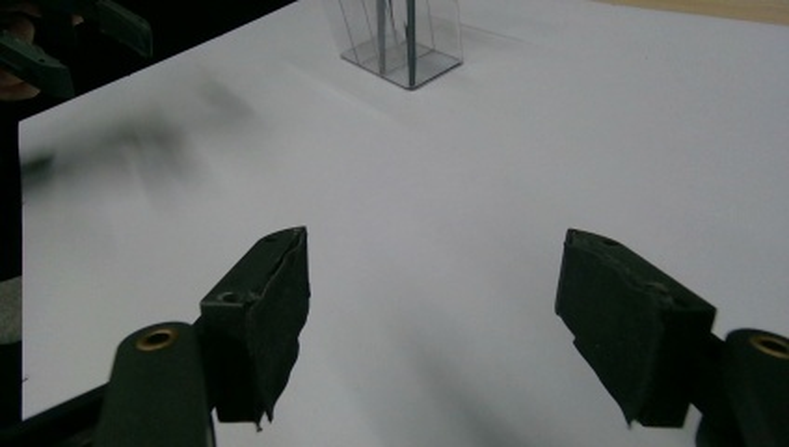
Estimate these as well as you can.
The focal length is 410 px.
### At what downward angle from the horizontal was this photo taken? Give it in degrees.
44°.

